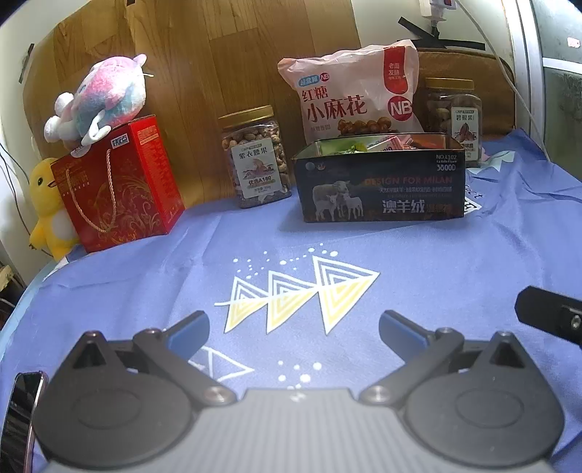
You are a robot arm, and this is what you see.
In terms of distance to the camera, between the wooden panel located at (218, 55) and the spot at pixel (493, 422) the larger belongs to the wooden panel located at (218, 55).
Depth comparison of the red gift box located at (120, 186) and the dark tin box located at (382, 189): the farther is the red gift box.
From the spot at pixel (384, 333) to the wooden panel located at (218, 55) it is 48.7cm.
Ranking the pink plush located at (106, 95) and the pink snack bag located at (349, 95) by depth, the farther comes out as the pink snack bag.
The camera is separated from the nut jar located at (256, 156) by 39.1cm.
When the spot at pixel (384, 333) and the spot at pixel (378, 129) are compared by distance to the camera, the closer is the spot at pixel (384, 333).
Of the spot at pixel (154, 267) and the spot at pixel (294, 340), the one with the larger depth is the spot at pixel (154, 267).
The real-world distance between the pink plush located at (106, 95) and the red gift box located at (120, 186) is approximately 15.0cm.
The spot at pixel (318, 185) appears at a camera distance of 31.1cm.
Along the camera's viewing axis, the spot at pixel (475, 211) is 27.6cm out.
